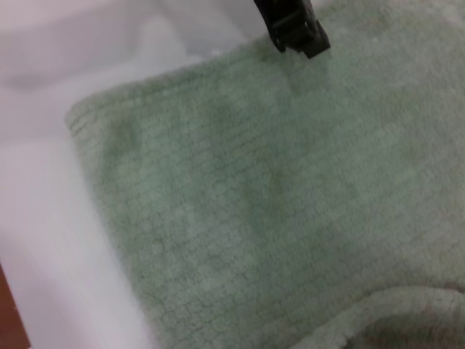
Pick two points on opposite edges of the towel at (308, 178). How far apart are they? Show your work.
Actual size ≈ 21.0 cm
Edge pixels: (256, 42), (357, 303)
Apparent size = √((357 − 256)² + (303 − 42)²) = 280 px
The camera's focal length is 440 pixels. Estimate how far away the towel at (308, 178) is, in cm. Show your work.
Depth = focal length × actual size ÷ apparent size = 440 × 21.0 ÷ 280 = 33.0 cm
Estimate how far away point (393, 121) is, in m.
0.334
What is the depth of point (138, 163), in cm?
31.1
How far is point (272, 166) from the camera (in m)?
0.316
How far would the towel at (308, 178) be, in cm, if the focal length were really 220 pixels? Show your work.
Depth = focal length × actual size ÷ apparent size = 220 × 21.0 ÷ 280 = 16.5 cm
